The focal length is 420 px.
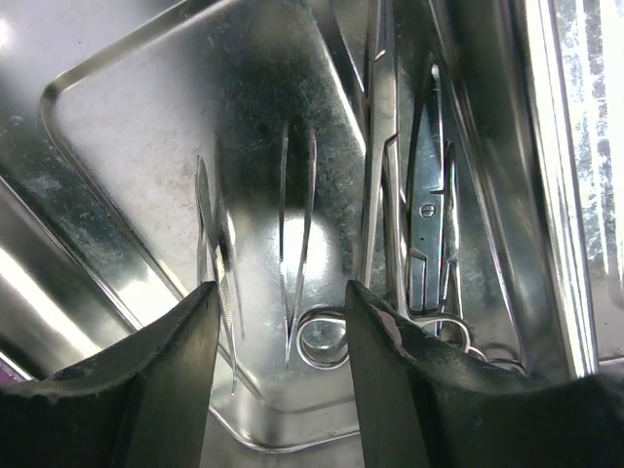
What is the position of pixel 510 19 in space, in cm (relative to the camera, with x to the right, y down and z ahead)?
(3.6, -4.0, 8.0)

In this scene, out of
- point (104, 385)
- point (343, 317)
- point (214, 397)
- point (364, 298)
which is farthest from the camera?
point (214, 397)

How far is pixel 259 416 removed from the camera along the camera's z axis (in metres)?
0.207

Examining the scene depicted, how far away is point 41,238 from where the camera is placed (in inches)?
5.65

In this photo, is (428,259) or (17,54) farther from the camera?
(428,259)

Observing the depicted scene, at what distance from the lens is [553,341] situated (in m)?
0.127

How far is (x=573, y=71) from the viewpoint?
0.124 meters

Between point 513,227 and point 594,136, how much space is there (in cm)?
3.6

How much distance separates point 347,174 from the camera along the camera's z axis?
13.8cm

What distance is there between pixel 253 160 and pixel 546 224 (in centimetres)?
8.3

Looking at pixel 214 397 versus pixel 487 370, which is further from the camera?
pixel 214 397

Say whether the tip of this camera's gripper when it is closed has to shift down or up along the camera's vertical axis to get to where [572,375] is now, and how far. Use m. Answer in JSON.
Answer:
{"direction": "down", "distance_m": 0.022}

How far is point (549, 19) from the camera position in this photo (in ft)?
0.258

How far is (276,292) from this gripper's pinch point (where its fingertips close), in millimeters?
15

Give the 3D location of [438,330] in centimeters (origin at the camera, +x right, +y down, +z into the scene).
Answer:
(5.0, 3.8, 17.1)

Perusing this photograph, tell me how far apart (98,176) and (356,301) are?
0.093 m

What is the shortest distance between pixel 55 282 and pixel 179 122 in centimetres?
7.6

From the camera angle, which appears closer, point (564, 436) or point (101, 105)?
point (564, 436)

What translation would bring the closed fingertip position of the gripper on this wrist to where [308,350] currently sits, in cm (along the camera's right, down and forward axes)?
(0.9, 3.1, 3.3)

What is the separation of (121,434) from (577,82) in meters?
0.144

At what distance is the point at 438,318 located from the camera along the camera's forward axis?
16.5cm

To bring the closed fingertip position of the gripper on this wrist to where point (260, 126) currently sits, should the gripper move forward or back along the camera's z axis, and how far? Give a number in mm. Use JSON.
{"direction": "back", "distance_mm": 20}

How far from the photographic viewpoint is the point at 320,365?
180mm

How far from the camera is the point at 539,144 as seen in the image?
0.297ft

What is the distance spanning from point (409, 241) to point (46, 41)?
128 mm

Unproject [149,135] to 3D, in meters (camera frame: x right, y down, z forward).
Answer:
(-0.051, -0.031, 0.129)

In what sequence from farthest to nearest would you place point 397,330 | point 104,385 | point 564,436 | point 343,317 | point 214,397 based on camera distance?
point 214,397, point 343,317, point 397,330, point 104,385, point 564,436
